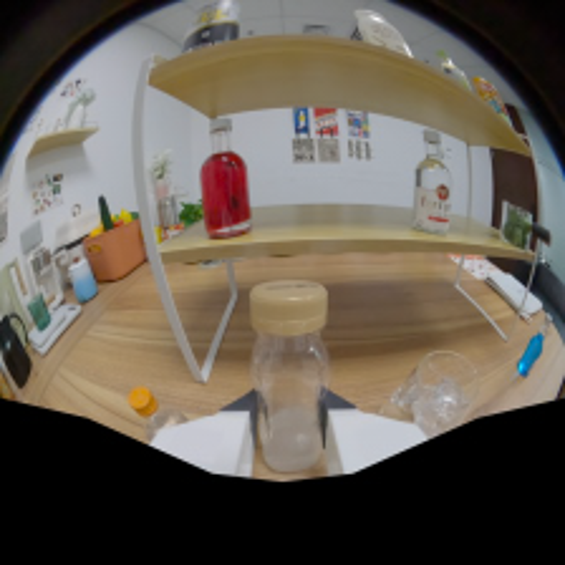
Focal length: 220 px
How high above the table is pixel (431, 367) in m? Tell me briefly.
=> Pixel (431, 367) is 0.062 metres above the table.
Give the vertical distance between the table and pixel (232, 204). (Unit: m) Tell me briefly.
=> Relative to the table, the height of pixel (232, 204) is 0.186 metres.
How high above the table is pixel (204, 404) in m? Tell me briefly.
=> Relative to the table, the height of pixel (204, 404) is 0.000 metres.
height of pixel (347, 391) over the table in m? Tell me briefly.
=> Measured up from the table, pixel (347, 391) is at 0.000 metres.
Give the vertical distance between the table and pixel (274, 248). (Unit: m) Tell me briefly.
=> Relative to the table, the height of pixel (274, 248) is 0.155 metres.
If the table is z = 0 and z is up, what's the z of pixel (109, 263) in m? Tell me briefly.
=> Measured up from the table, pixel (109, 263) is at 0.060 metres.
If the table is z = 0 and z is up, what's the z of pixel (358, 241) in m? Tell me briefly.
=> Measured up from the table, pixel (358, 241) is at 0.158 metres.
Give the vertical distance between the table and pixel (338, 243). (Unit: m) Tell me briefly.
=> Measured up from the table, pixel (338, 243) is at 0.157 metres.
